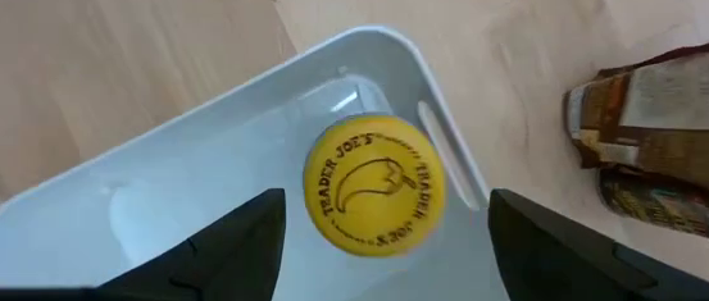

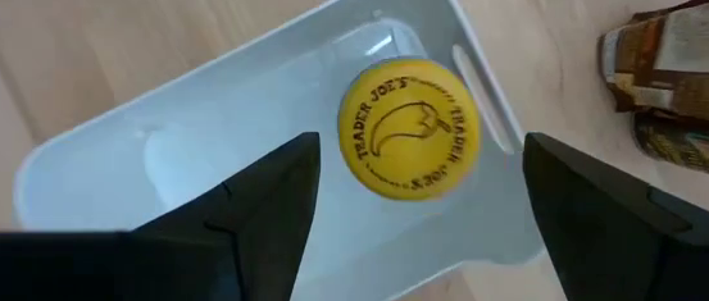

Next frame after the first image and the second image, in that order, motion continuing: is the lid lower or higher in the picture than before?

Higher

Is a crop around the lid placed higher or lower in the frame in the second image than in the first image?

Higher

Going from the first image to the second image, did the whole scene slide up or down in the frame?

Up

